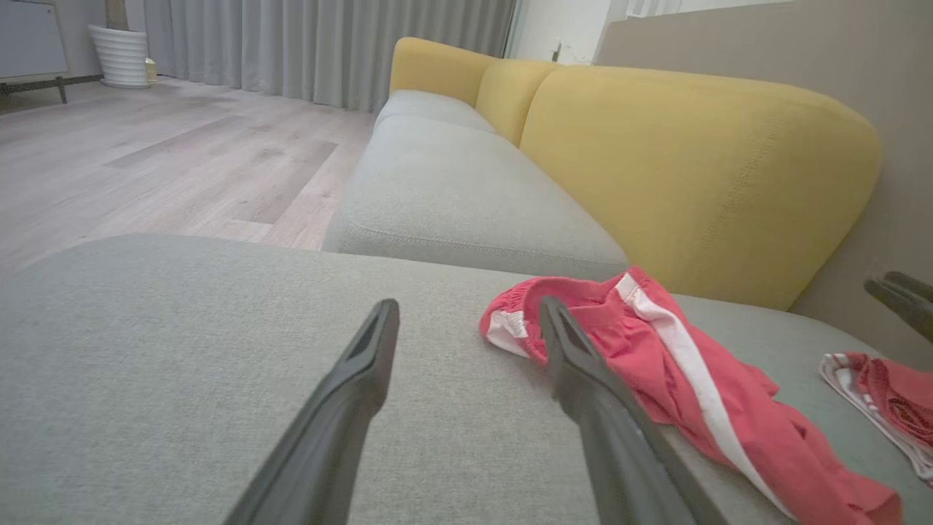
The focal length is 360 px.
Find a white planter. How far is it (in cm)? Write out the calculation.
Location: (121, 44)
Edges: (99, 57), (146, 55)
Apparent size = sqrt((146 - 99)^2 + (57 - 55)^2) = 47 px
True size ≈ 28.4 cm
Depth = focal length * true size / apparent size = 360 * 28.4 / 47 = 217.5 cm
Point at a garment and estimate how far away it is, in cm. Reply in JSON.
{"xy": [704, 392], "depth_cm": 23.3}
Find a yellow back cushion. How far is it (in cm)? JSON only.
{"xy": [717, 166], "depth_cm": 56.7}
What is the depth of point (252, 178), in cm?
144.9
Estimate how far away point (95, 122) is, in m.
1.63
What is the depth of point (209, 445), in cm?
18.4
